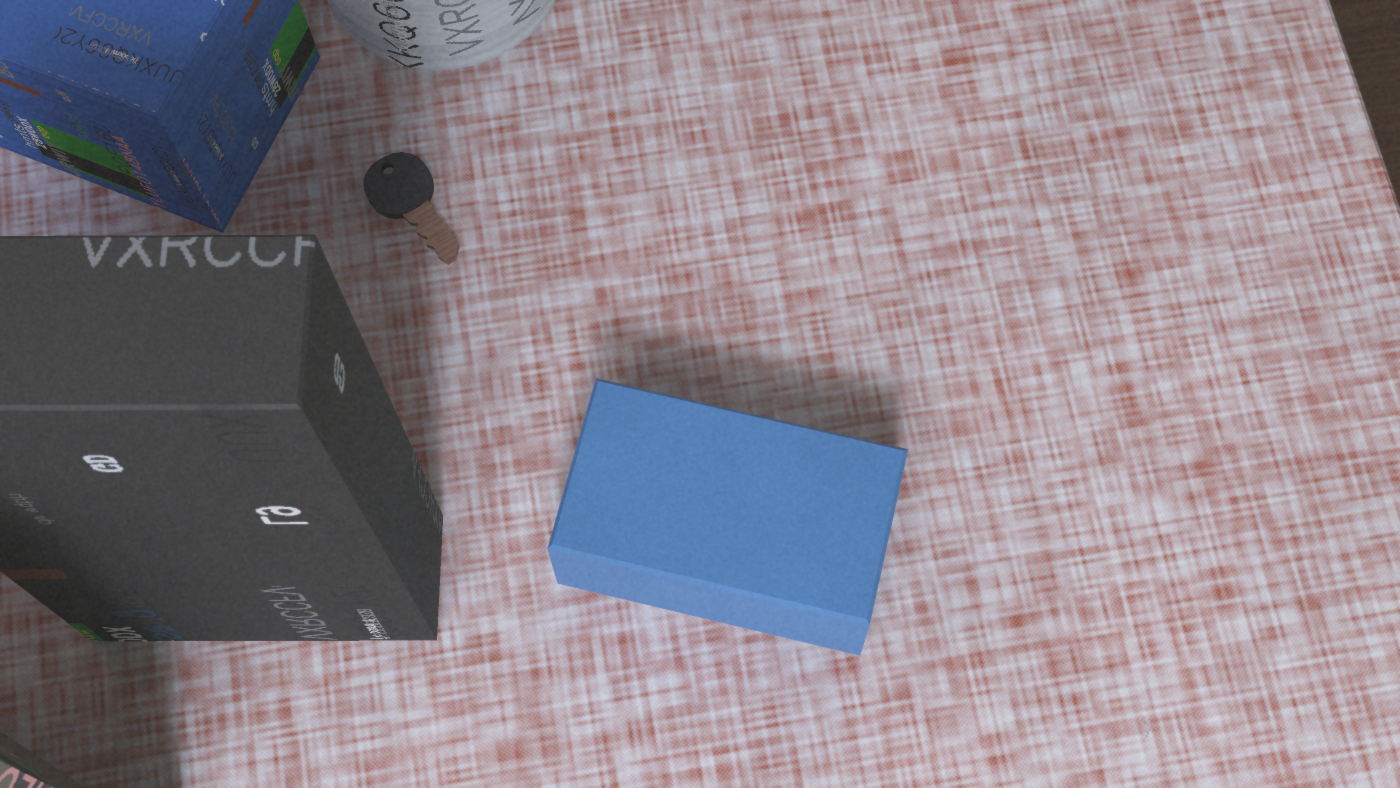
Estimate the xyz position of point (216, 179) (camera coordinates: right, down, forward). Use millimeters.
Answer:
(-140, -62, 552)

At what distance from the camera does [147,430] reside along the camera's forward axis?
1.196ft

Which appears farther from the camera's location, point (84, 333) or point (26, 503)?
point (26, 503)

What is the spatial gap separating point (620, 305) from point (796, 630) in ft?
0.372

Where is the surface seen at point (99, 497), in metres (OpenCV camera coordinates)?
(-0.128, 0.022, 0.404)

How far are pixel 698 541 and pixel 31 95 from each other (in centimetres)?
22.4

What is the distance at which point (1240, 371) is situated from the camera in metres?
0.552

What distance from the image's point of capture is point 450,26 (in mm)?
561

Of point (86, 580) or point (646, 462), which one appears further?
point (646, 462)

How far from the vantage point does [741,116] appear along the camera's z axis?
1.914 feet

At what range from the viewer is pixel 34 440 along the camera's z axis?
37.0 cm

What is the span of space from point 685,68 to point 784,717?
0.204m

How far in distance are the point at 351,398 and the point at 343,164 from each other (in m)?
0.193

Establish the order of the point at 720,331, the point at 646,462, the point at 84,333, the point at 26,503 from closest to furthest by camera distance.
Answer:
1. the point at 84,333
2. the point at 26,503
3. the point at 646,462
4. the point at 720,331

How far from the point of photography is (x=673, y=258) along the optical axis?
567 mm

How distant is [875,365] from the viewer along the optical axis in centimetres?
55.4

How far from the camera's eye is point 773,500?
0.501 m

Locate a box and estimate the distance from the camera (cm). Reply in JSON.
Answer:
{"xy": [204, 446], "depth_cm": 37.3}
